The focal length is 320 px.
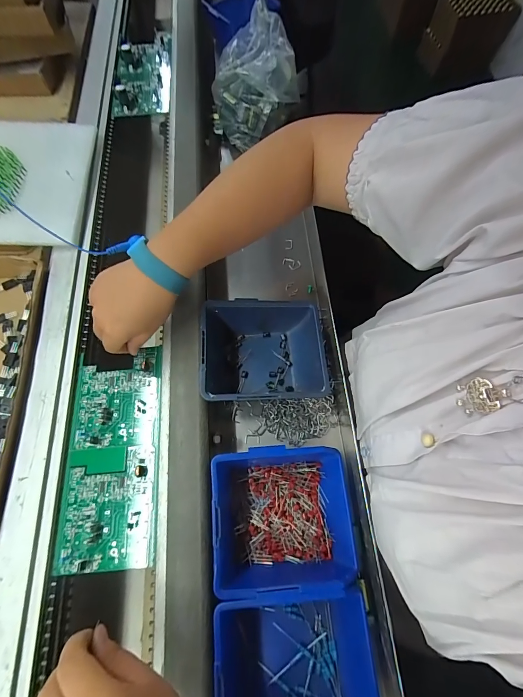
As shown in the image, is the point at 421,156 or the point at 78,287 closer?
the point at 421,156

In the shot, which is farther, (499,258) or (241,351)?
(241,351)

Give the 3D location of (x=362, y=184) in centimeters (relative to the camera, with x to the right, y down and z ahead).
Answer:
(8.6, -13.9, 27.4)

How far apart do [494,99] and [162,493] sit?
40.4 centimetres

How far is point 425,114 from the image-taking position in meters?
0.23

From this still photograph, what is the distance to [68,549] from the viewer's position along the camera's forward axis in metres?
0.30

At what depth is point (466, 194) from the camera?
0.21 metres

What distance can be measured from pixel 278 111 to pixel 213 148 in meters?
0.14

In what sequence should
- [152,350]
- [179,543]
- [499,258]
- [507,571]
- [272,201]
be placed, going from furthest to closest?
1. [152,350]
2. [272,201]
3. [179,543]
4. [499,258]
5. [507,571]

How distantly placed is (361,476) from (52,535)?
310mm

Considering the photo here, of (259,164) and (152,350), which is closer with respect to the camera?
(259,164)

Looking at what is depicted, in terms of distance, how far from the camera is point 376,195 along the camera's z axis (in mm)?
261

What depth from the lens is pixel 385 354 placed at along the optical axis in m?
0.28

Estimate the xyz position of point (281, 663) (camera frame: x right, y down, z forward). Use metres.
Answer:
(0.019, 0.298, 0.305)

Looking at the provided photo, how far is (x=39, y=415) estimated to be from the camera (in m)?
0.34

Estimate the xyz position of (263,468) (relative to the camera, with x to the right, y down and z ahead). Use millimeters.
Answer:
(3, 134, 360)

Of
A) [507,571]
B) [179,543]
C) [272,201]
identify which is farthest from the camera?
[272,201]

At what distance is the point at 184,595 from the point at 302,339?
284 millimetres

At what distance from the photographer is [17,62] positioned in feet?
1.72

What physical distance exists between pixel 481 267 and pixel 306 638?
14.28 inches

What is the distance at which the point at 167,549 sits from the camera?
0.950 ft

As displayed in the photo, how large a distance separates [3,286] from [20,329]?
7.1cm

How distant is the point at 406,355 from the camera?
25.9cm
